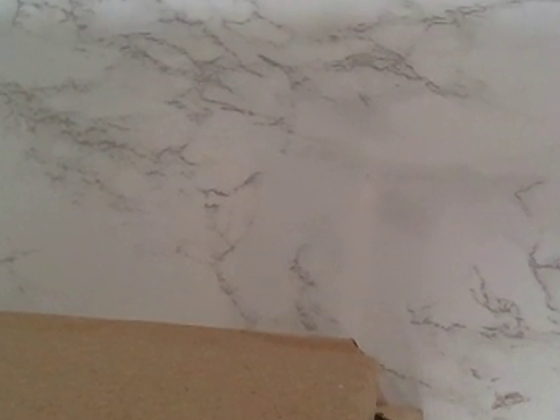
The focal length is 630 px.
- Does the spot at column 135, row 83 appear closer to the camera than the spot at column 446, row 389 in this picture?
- No
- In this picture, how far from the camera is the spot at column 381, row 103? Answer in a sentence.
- Its depth is about 288 mm.
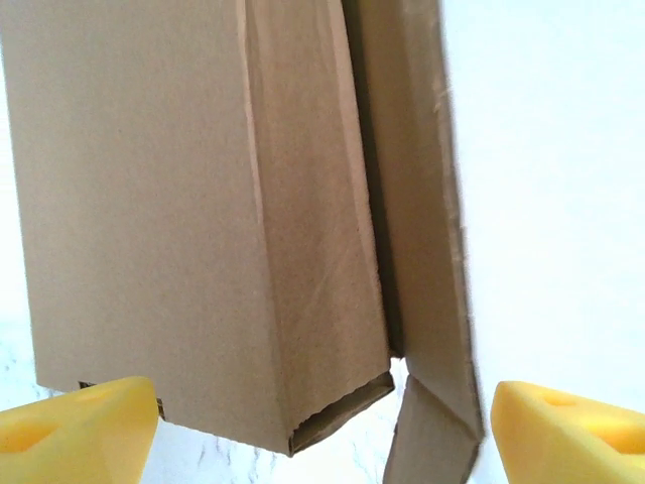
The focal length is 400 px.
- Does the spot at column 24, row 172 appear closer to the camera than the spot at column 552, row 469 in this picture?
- No
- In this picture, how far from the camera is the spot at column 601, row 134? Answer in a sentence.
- Its depth is about 474 mm.
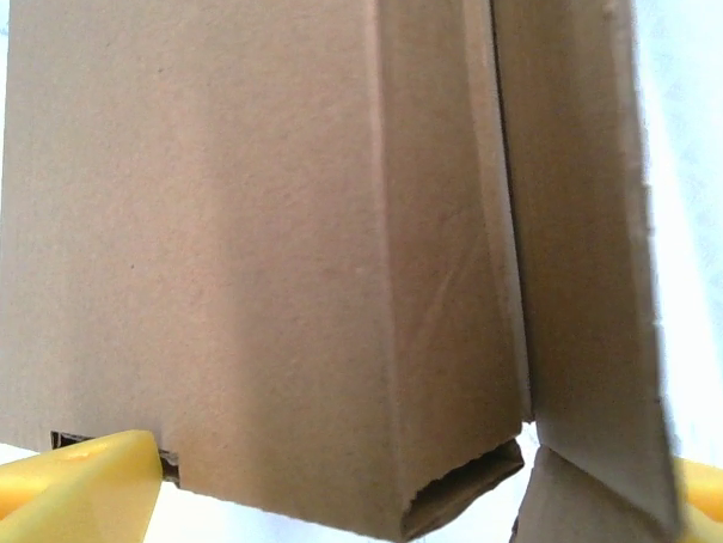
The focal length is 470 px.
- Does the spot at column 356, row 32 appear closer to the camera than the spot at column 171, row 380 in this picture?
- Yes
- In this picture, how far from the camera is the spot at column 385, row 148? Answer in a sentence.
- Its depth is about 73 mm.
